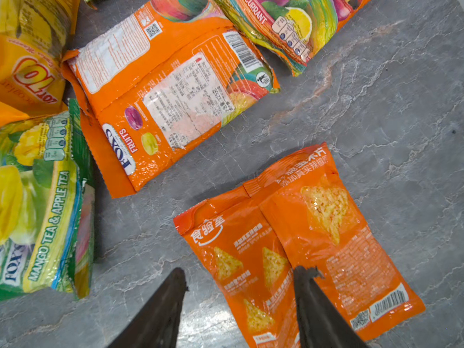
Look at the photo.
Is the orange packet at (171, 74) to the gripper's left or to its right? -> Left, I think.
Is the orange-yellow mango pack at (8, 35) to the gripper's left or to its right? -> Left, I think.
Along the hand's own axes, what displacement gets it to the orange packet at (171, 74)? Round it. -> In the end effector's own frame, reaching the orange packet at (171, 74) takes a move of 5 centimetres left, 8 centimetres up and 10 centimetres forward.
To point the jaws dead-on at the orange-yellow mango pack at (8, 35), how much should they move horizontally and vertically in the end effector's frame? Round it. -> It's 15 centimetres left and 10 centimetres up in the gripper's frame.
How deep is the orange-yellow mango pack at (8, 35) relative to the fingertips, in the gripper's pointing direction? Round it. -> Still 9 centimetres.
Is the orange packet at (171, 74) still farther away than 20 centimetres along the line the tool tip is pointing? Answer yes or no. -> No
